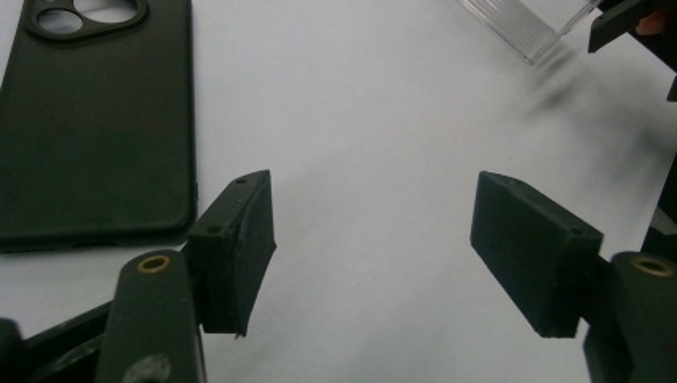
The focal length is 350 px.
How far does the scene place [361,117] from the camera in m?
0.22

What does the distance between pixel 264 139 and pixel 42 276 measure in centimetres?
11.2

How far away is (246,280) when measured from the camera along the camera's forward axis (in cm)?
8.1

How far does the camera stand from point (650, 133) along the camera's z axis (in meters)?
0.35

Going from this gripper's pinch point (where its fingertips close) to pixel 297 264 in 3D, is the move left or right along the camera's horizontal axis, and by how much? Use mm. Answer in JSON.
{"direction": "left", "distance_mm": 30}

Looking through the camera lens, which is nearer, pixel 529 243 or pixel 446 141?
pixel 529 243

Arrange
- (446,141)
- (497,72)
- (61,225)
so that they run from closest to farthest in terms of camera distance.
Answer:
(61,225)
(446,141)
(497,72)

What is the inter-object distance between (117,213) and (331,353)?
0.357 ft

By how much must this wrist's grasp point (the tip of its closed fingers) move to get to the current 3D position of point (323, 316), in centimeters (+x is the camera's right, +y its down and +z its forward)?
(-1.7, 5.6, 4.8)

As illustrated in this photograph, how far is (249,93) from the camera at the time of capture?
203mm

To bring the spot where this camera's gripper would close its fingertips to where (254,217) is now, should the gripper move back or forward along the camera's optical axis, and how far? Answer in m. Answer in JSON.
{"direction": "back", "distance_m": 0.025}

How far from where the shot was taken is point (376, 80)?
0.804 ft

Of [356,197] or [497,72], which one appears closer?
[356,197]

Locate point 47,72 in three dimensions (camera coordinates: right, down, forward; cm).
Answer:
(-13.5, -5.5, 15.9)

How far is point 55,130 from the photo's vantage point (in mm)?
149

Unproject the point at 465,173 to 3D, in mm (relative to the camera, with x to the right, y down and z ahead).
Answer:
(85, -13, 233)

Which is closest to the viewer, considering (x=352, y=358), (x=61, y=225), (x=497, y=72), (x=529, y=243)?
(x=529, y=243)

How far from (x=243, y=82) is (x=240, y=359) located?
0.491ft

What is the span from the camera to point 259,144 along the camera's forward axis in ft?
0.62

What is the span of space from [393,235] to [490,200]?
9.9 cm

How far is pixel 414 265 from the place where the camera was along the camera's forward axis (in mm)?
188

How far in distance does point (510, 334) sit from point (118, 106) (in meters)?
0.23

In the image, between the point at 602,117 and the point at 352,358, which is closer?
the point at 352,358

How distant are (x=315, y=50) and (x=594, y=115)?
0.901 ft

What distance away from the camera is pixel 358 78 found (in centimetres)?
24.0

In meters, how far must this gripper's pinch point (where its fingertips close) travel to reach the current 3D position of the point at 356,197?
0.08

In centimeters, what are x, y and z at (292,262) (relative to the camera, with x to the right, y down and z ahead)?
(-2.2, 3.4, 16.6)
